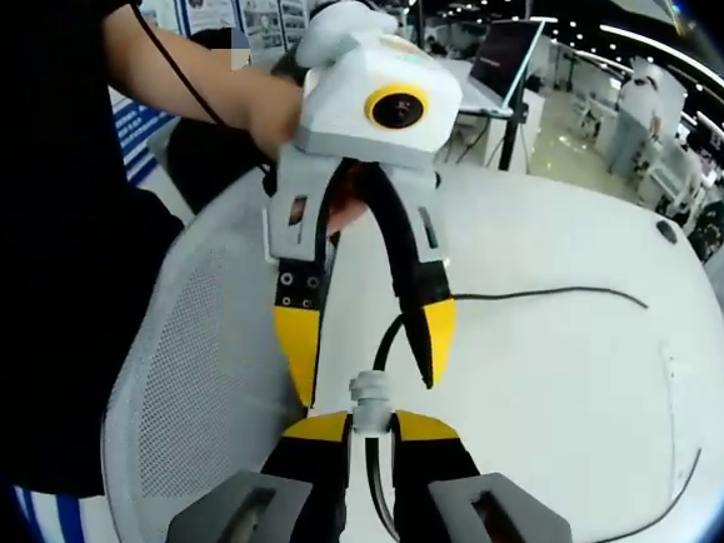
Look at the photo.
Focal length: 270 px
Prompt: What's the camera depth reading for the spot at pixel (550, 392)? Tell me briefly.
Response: Roughly 230 mm.

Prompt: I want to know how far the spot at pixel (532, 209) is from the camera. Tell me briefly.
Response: 436 mm or so.

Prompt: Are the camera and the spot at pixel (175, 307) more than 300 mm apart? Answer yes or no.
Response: no

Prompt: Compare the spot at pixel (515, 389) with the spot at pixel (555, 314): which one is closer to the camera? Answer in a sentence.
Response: That's the spot at pixel (515, 389).

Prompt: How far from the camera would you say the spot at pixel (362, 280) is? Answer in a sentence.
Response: That's 354 mm.

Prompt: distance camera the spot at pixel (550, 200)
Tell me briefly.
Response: 457 mm.

